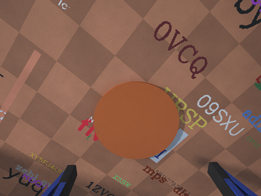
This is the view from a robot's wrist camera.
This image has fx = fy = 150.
Find the gripper displacement, left-right and up-down in the camera view, that aligns it with the coaster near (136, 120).
0.1 centimetres to the left and 1.2 centimetres up.
What's the approach distance from the fingertips to the coaster?
It's 5.3 centimetres.
